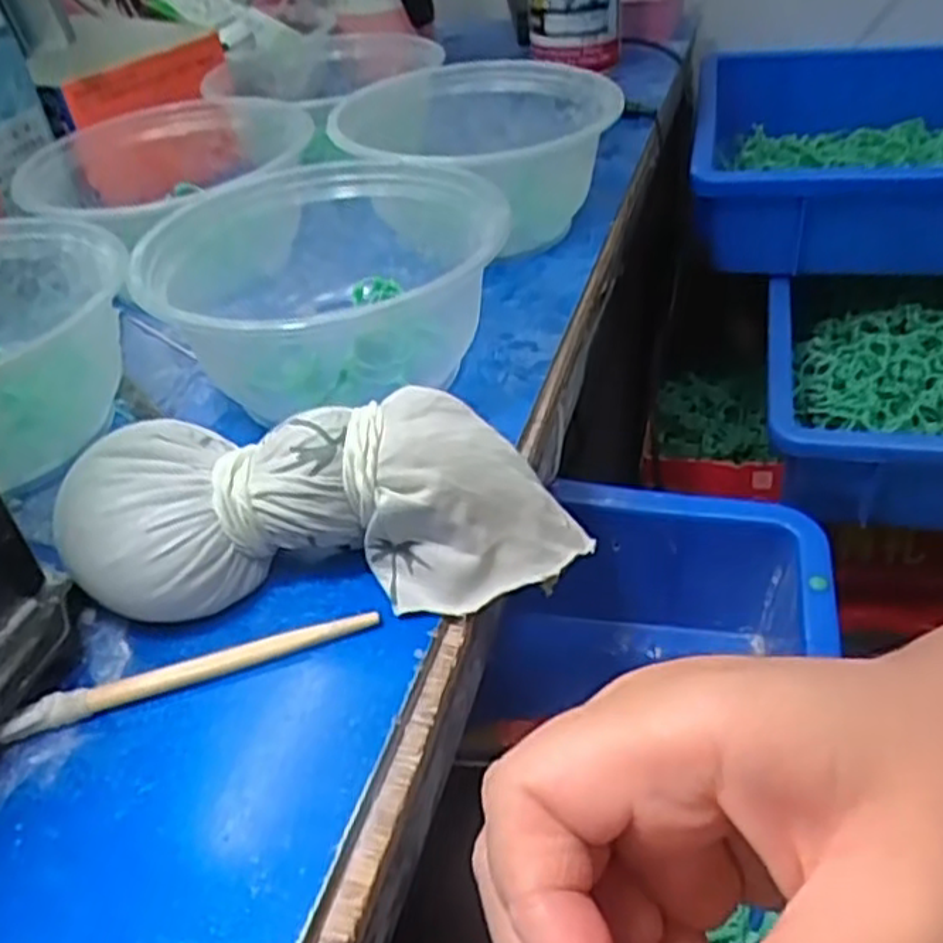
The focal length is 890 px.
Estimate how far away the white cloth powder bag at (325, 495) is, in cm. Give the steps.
Endpoints: (57, 552), (593, 539)
Real size ≈ 15.8 cm
Size in pixels = √((593 − 57)² + (552 − 539)²) = 536 px
Distance from the camera = focal length × real size ÷ size in pixels = 890 × 15.8 ÷ 536 = 26.2 cm
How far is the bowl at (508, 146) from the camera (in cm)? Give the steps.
Endpoints: (326, 122), (618, 120)
Real size ≈ 14.4 cm
Size in pixels = √((618 − 326)² + (122 − 120)²) = 292 px
Distance from the camera = focal length × real size ÷ size in pixels = 890 × 14.4 ÷ 292 = 43.9 cm
